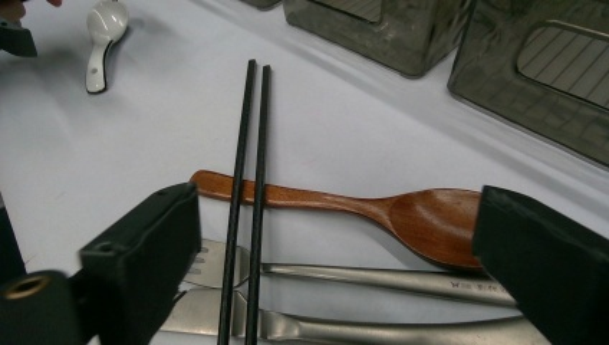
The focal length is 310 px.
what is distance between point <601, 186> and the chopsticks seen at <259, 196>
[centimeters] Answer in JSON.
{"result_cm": 17.7}

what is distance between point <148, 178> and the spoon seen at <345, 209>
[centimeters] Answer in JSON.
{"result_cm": 13.1}

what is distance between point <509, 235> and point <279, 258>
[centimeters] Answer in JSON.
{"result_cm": 10.6}

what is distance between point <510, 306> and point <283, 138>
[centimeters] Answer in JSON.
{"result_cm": 15.0}

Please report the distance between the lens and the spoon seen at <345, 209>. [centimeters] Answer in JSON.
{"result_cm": 16.0}

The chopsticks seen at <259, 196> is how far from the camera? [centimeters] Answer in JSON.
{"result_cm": 17.3}

